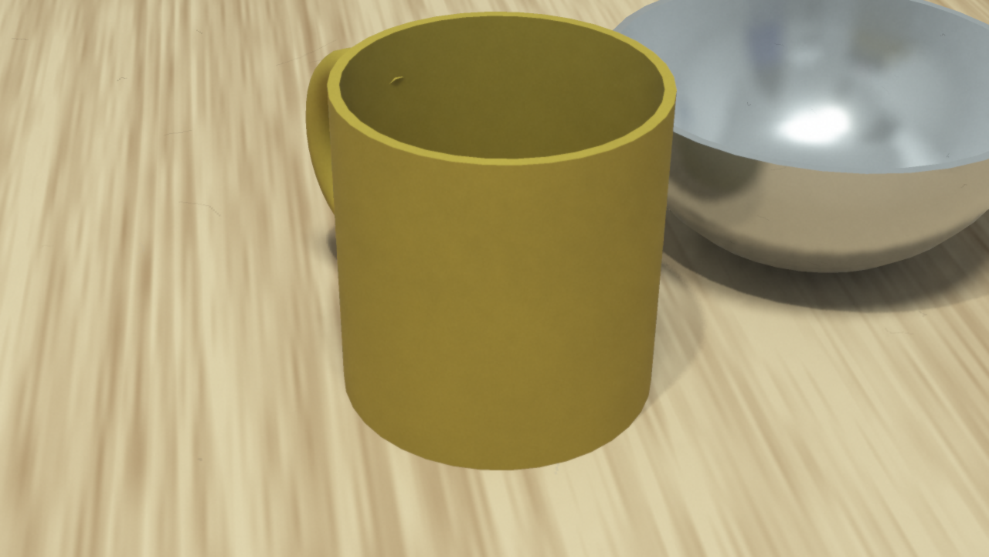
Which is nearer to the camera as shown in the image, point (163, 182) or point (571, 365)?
point (571, 365)

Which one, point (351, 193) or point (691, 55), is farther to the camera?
point (691, 55)

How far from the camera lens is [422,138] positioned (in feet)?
1.359

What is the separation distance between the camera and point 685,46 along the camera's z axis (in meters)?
0.507

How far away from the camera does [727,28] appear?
513 mm

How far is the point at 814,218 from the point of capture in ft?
1.348

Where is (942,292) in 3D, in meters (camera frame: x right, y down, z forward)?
(0.139, 0.004, 0.452)

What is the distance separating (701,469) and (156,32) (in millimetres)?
337

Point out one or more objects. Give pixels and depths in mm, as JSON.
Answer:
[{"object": "bowl", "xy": [824, 114], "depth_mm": 517}]

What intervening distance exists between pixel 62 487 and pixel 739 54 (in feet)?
0.914

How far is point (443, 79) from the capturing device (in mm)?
407

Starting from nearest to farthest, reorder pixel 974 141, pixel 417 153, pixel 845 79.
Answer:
pixel 417 153, pixel 974 141, pixel 845 79

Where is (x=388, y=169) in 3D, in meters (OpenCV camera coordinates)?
(-0.025, -0.025, 0.341)

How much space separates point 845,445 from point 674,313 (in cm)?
7.3

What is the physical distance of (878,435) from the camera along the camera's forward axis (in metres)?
0.394

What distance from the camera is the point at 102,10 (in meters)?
0.628

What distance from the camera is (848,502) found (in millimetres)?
371

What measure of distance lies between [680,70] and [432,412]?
18.9cm
